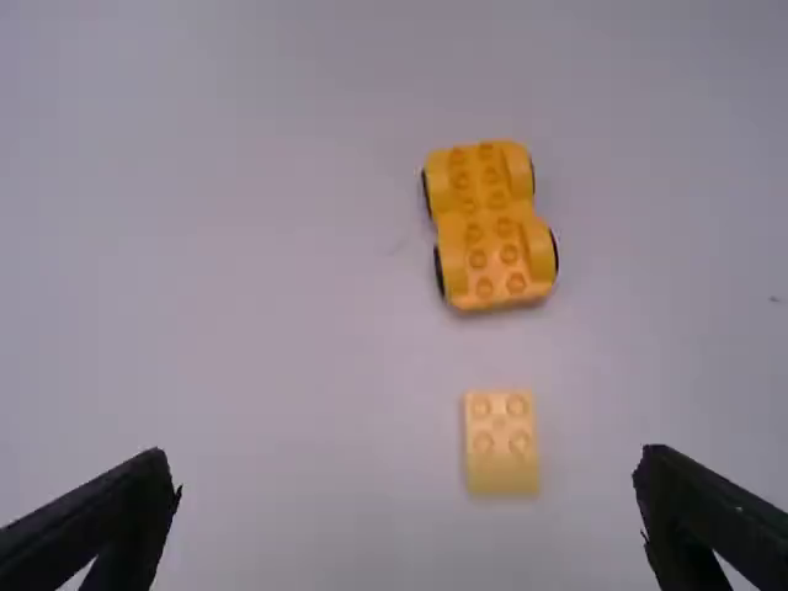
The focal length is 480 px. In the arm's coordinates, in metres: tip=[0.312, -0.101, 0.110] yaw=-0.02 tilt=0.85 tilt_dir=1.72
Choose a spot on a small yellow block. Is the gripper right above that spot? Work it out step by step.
Small yellow block: at (501, 458)
Spot straight below the gripper: (468, 483)
Error right in the picture: about 0.017 m
Error up in the picture: about 0.011 m
Picture right, in the arm's axes = (cos(yaw), sin(yaw)) = (cos(-0.02), sin(-0.02)) = (1.000, -0.020)
Picture up, in the arm's axes = (-sin(yaw), cos(yaw)) = (0.020, 1.000)
Move = error right * picture right + error up * picture up = 0.017 * (1.000, -0.020) + 0.011 * (0.020, 1.000) = (0.017, 0.011) m
Target = tip + move = (0.312, -0.101) + (0.017, 0.011) = (0.329, -0.090) m
Length of the move = sqrt(0.017^2 + 0.011^2) = 0.02025 m
Lined up (within 0.02 m)? 0.02025 >= 0.02, so no
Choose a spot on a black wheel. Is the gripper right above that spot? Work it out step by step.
Black wheel: at (438, 267)
Spot straight below the gripper: (468, 483)
Error right in the picture: about -0.007 m
Error up in the picture: about 0.103 m
Picture right, in the arm's axes = (cos(yaw), sin(yaw)) = (cos(-0.02), sin(-0.02)) = (1.000, -0.020)
Picture up, in the arm's axes = (-sin(yaw), cos(yaw)) = (0.020, 1.000)
Move = error right * picture right + error up * picture up = -0.007 * (1.000, -0.020) + 0.103 * (0.020, 1.000) = (-0.005, 0.103) m
Target = tip + move = (0.312, -0.101) + (-0.005, 0.103) = (0.307, 0.002) m
Length of the move = sqrt((-0.005)^2 + 0.103^2) = 0.103 m
Lined up (within 0.02 m)? 0.103 >= 0.02, so no
